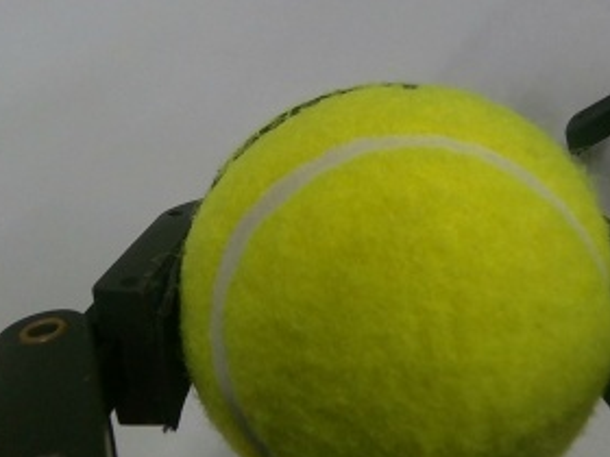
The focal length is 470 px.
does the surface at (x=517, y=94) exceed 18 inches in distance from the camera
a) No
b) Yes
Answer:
a) No
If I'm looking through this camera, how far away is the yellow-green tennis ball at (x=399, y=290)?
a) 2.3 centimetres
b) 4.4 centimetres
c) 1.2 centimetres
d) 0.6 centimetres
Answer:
b) 4.4 centimetres
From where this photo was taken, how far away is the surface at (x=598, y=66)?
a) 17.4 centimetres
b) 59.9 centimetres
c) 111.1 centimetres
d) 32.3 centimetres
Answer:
d) 32.3 centimetres
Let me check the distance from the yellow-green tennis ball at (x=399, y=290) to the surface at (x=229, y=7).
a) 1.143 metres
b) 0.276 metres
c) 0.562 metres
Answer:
b) 0.276 metres
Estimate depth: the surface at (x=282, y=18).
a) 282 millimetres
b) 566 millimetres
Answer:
a) 282 millimetres
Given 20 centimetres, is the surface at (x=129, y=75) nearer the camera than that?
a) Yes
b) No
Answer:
b) No
